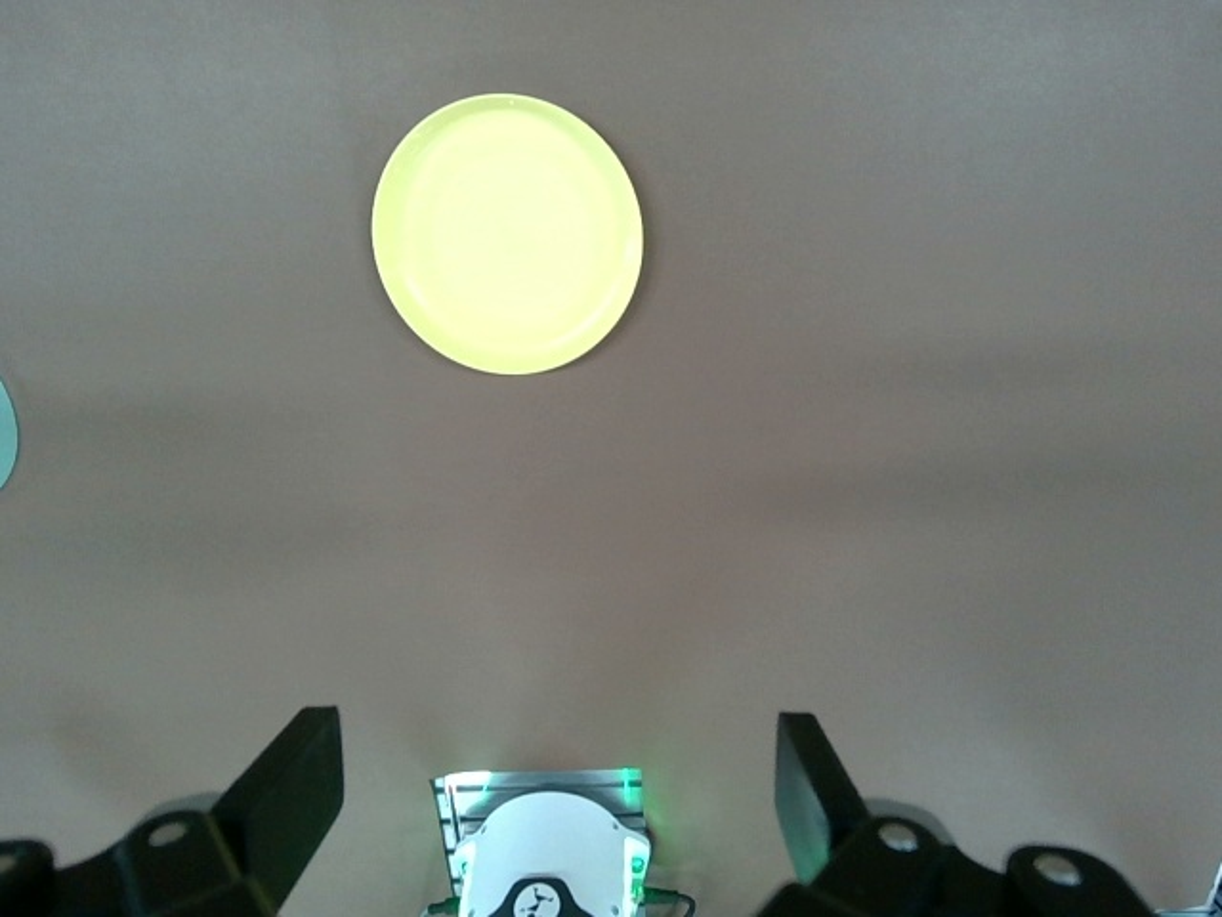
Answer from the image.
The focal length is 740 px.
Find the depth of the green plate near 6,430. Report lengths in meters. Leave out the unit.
0.566
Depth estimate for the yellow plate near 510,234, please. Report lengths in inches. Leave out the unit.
20.3
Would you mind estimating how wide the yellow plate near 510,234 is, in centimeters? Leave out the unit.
18.9
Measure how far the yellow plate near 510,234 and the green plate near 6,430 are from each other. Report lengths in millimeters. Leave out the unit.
423
